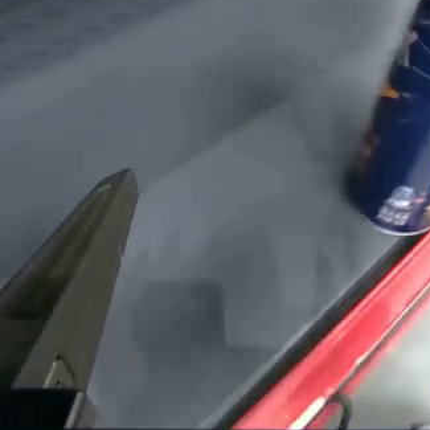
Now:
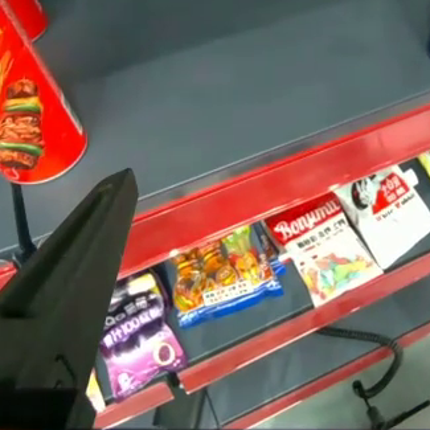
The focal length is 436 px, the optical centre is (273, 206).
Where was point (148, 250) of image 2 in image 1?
out of view
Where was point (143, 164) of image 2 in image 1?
out of view
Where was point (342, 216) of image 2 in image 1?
hidden
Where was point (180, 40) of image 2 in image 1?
[8, 261]
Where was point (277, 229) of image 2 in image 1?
hidden
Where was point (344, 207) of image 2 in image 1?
hidden
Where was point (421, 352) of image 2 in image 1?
[367, 393]
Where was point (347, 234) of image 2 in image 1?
hidden
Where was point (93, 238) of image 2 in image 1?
on the gripper
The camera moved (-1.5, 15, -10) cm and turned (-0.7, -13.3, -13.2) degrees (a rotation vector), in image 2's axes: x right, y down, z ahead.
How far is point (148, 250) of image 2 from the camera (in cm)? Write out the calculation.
Match in image 1: out of view, so can't triangulate
Estimated depth: about 30.6 cm
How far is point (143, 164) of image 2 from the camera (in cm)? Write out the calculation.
Match in image 1: out of view, so can't triangulate
Estimated depth: about 31.4 cm
